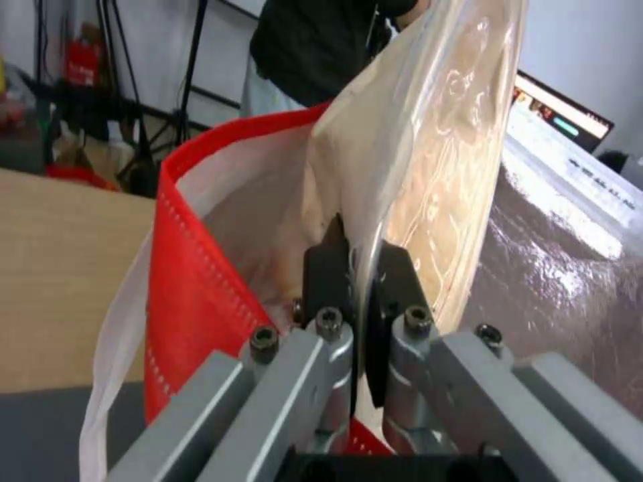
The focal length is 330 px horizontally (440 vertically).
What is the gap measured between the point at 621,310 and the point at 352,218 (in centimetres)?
26.4

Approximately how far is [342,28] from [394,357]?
34.54 inches

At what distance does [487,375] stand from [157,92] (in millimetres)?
2985

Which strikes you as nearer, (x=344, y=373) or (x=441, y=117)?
(x=344, y=373)

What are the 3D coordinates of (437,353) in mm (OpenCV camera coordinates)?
(31, 22, 87)

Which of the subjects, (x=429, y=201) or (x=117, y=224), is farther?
(x=117, y=224)

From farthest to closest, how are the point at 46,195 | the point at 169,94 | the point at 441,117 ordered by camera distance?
the point at 169,94 → the point at 46,195 → the point at 441,117

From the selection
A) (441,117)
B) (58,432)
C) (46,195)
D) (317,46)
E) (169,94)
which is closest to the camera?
(441,117)

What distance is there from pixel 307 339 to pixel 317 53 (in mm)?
869

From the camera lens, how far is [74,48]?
5.603 feet

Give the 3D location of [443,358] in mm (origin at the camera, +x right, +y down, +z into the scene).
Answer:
(32, 23, 85)

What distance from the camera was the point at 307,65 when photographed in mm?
864

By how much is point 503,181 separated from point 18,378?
1.456ft

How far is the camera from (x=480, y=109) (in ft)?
0.59

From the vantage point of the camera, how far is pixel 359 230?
0.12 m

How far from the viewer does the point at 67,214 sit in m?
0.42

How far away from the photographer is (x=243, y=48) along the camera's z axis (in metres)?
2.49

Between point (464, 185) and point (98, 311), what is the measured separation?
37.1 centimetres

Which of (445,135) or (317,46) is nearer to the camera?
(445,135)

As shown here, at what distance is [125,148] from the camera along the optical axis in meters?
1.58

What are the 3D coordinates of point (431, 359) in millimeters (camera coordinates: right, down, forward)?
(31, 24, 89)

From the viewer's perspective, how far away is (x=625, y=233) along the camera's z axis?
10.74 inches

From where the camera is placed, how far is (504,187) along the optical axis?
0.29 metres
